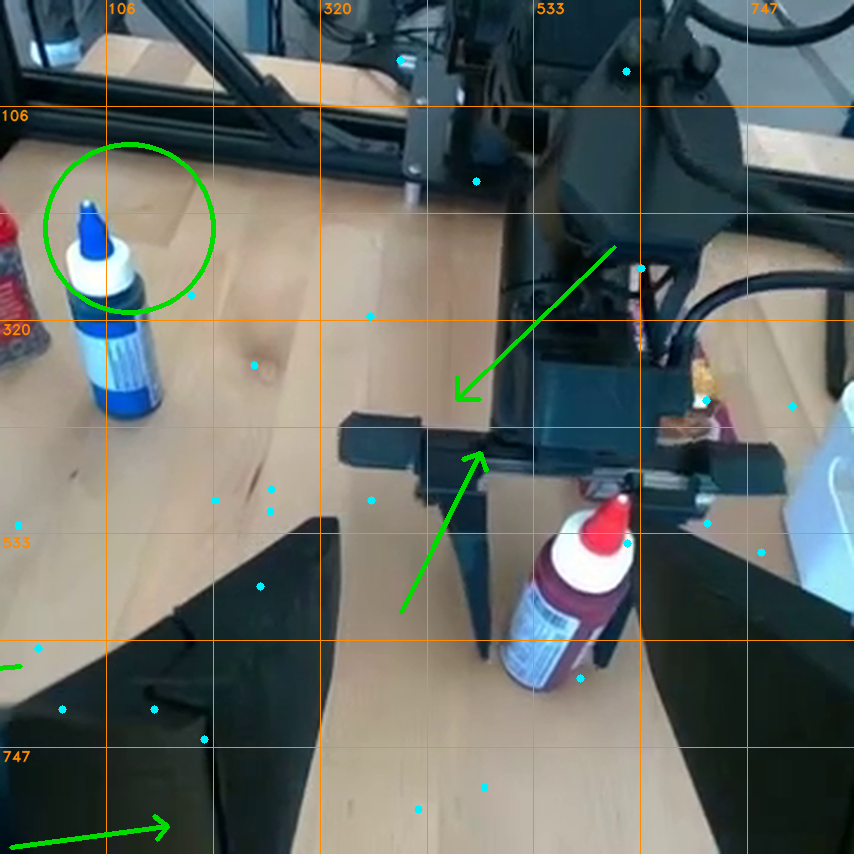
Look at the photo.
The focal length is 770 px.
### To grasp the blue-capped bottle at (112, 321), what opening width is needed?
3.3 centimetres

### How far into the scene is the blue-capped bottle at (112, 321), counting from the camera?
35.6 centimetres

